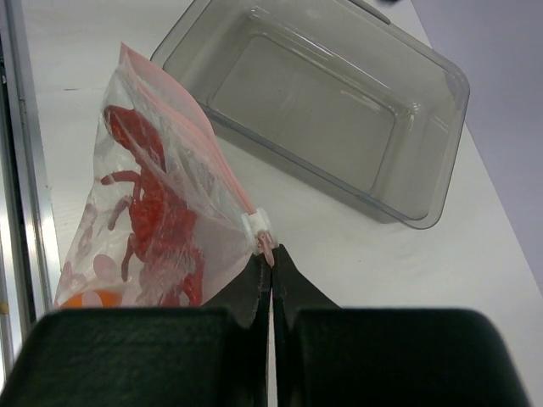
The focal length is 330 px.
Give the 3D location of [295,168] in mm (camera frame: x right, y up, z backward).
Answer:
(32, 59, -505)

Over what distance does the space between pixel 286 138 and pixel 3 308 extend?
0.413 m

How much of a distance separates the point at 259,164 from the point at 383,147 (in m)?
0.225

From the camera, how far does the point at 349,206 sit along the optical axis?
1.684 ft

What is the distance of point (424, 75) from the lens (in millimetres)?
556

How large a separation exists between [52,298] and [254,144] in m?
0.320

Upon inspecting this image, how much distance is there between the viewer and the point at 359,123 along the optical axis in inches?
22.25

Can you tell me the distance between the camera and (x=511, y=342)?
52.5 centimetres

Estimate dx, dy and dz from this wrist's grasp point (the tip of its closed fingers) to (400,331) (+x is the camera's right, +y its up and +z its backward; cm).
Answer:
(1.4, 0.7, 11.6)

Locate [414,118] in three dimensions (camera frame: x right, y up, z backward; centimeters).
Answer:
(25.0, 15.9, -59.2)

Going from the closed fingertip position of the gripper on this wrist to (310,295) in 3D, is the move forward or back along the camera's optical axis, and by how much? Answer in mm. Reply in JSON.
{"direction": "back", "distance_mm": 62}

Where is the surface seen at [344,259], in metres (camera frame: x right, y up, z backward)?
(0.103, -0.076, -0.487)

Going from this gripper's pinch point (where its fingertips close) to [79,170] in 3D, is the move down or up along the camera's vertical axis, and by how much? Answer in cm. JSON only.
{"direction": "up", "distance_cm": 6.6}

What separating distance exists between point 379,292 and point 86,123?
18.61 inches

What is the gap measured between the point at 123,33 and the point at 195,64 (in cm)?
11.9

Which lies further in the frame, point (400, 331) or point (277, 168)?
point (277, 168)

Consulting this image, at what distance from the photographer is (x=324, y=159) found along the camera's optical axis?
20.66 inches

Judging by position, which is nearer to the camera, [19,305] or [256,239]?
[256,239]

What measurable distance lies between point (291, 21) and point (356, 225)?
0.359 m

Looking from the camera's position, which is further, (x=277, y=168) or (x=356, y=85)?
(x=356, y=85)

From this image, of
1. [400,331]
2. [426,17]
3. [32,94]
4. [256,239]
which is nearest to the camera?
[400,331]

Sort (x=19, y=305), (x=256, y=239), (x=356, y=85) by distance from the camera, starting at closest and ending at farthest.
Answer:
(x=256, y=239) → (x=19, y=305) → (x=356, y=85)

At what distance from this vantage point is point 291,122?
527 millimetres

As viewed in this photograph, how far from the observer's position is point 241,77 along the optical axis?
52.6 cm

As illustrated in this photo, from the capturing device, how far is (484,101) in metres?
0.596

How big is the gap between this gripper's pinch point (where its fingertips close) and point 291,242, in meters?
0.324

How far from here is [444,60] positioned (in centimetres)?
53.6
